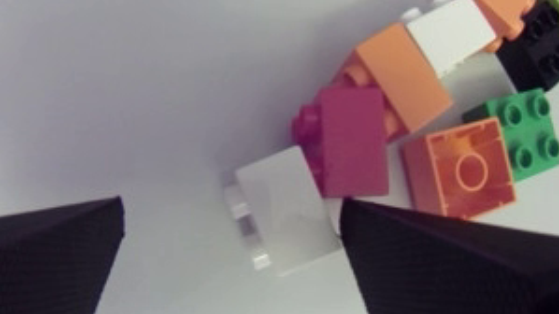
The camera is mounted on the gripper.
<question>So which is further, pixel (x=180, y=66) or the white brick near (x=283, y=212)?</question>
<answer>pixel (x=180, y=66)</answer>
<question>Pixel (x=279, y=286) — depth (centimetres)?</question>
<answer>about 14.2 cm</answer>
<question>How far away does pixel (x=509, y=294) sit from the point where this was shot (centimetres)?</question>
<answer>about 5.0 cm</answer>
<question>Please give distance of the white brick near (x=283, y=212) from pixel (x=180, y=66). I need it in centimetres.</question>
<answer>about 6.9 cm</answer>
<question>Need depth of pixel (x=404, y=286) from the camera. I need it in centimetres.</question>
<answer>about 8.0 cm</answer>
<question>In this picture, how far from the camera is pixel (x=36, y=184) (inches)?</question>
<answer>about 5.4 in</answer>
